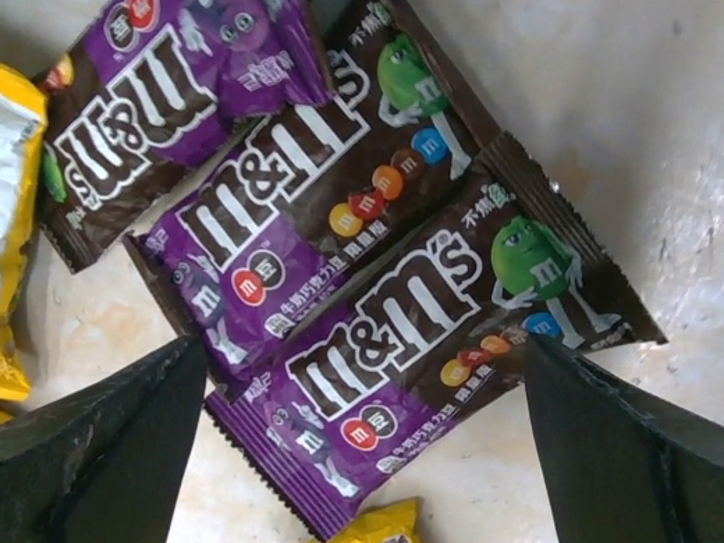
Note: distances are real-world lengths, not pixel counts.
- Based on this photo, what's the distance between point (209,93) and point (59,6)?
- 0.081 metres
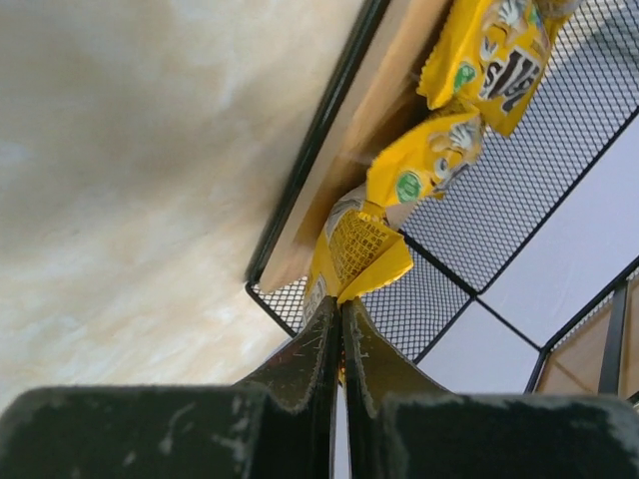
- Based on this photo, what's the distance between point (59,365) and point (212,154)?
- 0.099 metres
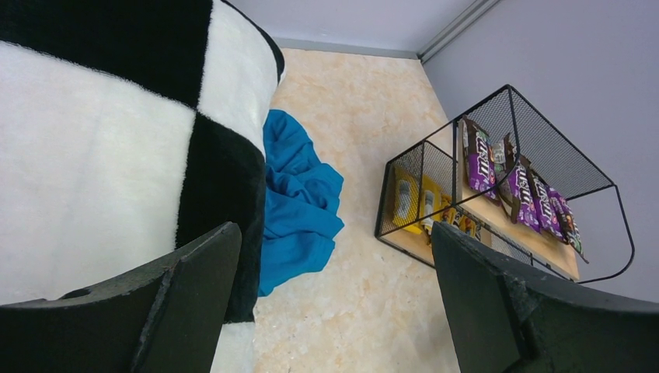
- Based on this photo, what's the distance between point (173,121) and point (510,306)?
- 0.235 metres
